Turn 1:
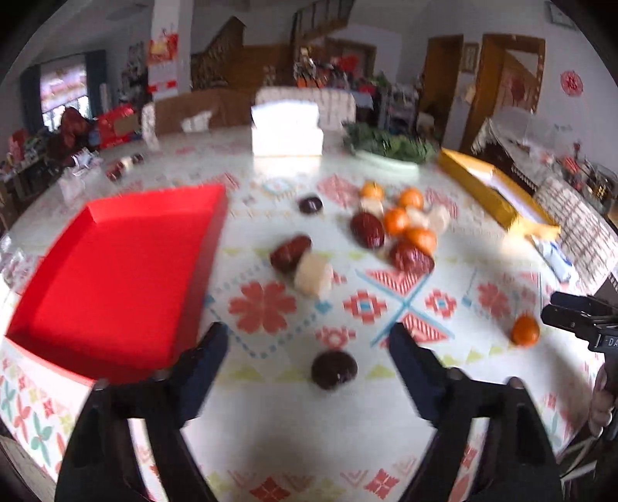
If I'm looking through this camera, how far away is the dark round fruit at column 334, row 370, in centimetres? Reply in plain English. That's 13.0 cm.
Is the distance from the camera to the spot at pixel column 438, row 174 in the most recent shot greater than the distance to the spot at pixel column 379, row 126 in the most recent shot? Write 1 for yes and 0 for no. 0
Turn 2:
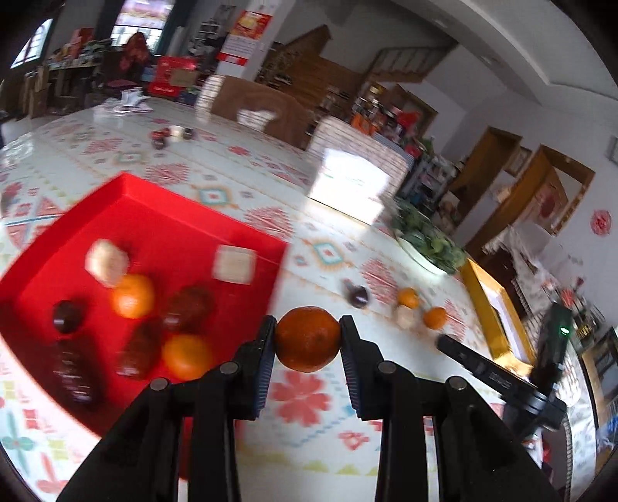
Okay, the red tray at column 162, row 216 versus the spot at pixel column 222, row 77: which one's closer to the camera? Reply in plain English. The red tray at column 162, row 216 is closer.
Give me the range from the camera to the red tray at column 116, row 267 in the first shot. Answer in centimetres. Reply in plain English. It's roughly 19.3 cm from the lens.
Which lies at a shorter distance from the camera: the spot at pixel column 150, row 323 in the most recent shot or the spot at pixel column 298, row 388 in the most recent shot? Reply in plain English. It looks like the spot at pixel column 150, row 323 in the most recent shot is nearer.
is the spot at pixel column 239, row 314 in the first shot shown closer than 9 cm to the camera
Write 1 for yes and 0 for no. 0
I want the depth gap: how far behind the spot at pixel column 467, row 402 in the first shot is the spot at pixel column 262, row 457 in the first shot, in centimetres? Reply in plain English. 5.2 cm behind.
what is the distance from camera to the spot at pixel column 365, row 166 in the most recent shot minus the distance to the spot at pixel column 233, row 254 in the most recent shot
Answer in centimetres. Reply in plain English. The spot at pixel column 365, row 166 in the most recent shot sits 21.7 cm further back.
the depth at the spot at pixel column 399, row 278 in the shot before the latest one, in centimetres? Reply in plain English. 21.8 cm, roughly.
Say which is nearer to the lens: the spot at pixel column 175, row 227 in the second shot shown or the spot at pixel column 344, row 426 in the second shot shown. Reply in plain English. The spot at pixel column 344, row 426 in the second shot shown, I think.
